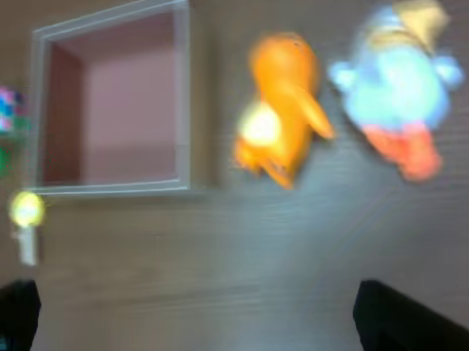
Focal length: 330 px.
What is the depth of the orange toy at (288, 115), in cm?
31.6
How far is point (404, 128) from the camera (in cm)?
28.2
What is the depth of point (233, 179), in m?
0.379
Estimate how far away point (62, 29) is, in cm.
38.9
